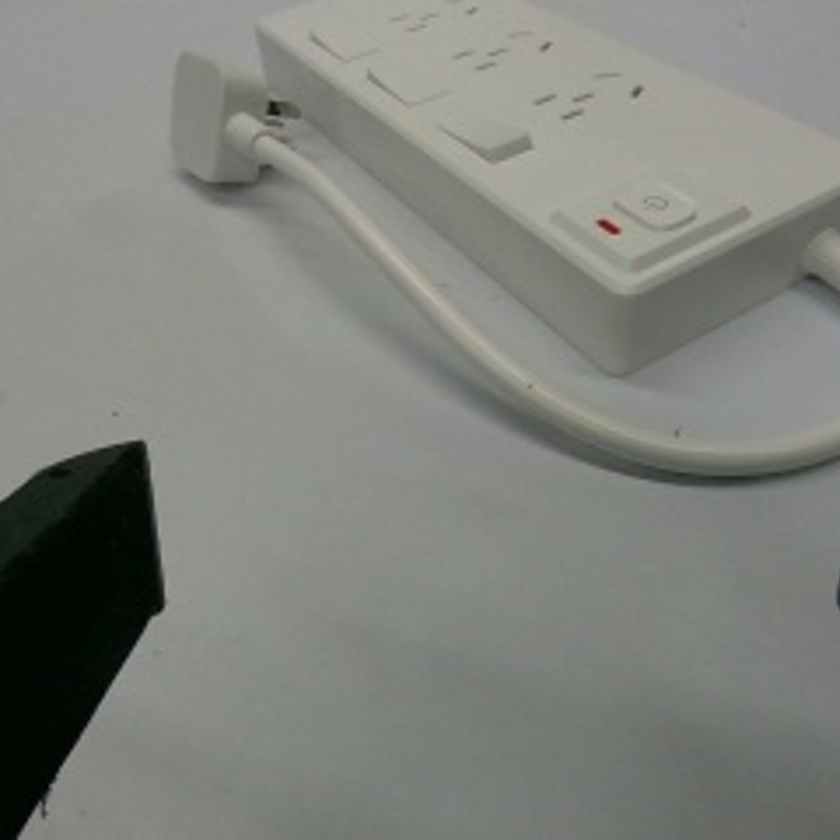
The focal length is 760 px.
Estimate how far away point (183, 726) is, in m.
0.130
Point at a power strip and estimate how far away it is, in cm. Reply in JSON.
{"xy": [635, 194], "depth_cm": 18.3}
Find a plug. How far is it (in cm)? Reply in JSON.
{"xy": [215, 89], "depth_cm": 23.0}
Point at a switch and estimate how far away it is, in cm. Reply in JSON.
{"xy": [495, 138], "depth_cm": 20.6}
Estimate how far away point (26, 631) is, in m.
0.066
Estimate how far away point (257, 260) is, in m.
0.223
